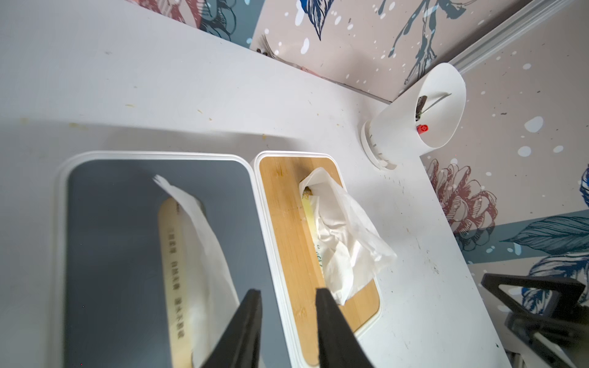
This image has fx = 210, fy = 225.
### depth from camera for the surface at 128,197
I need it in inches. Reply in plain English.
The distance from the camera to the surface at 128,197 is 5.1 inches.

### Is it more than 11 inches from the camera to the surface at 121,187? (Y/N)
N

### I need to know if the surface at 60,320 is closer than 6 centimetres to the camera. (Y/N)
N

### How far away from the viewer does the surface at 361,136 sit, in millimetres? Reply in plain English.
The estimated depth of the surface at 361,136 from the camera is 451 millimetres.

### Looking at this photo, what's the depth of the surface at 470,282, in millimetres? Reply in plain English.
Seen from the camera, the surface at 470,282 lies at a depth of 525 millimetres.

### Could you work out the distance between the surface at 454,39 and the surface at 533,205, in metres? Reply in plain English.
Measured in 3D, the distance from the surface at 454,39 to the surface at 533,205 is 0.454 metres.

